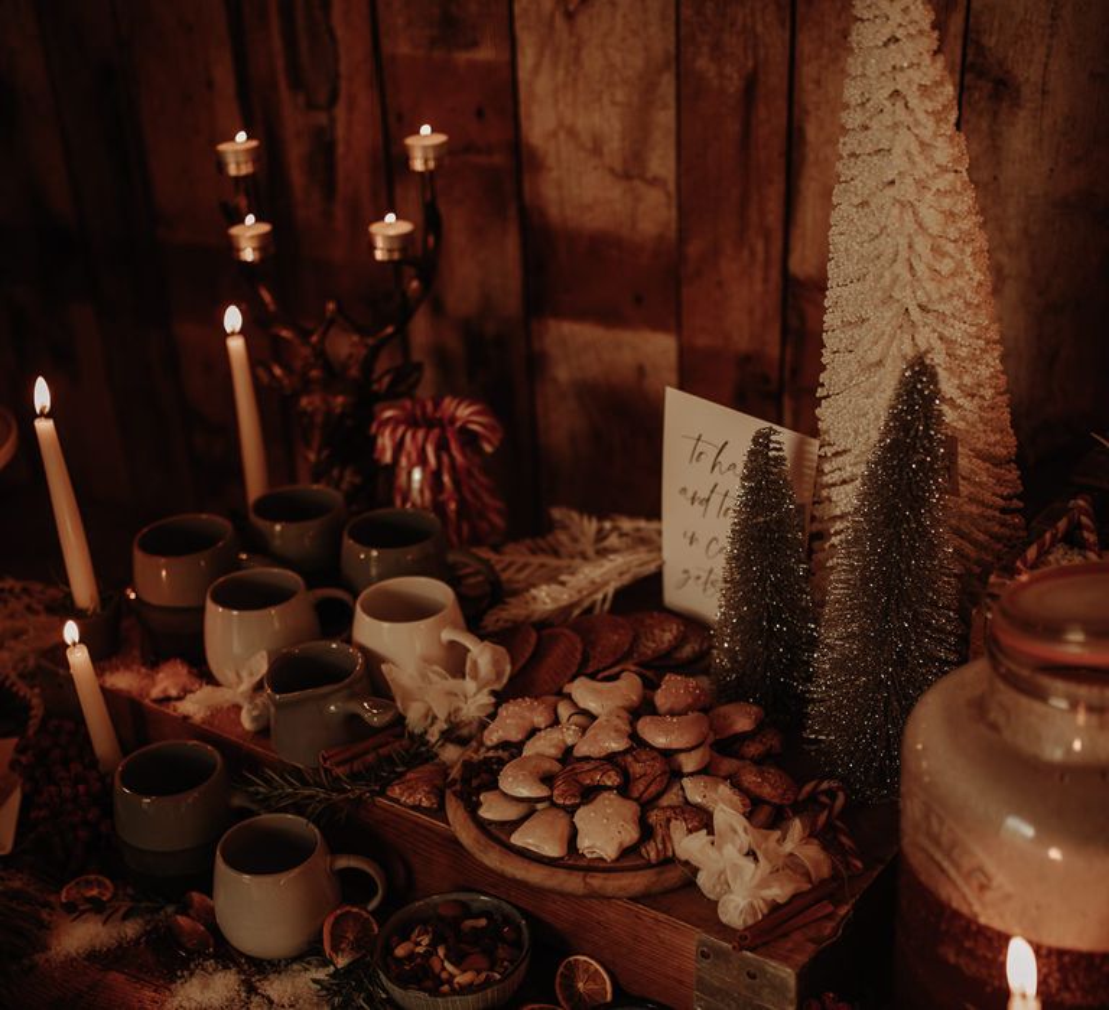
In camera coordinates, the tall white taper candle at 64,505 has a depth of 1.76 m.
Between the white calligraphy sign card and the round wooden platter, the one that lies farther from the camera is the white calligraphy sign card.
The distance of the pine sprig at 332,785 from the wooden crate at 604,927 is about 0.25 m.
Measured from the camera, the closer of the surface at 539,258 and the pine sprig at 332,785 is the pine sprig at 332,785.
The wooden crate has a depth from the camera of 1.49 m.
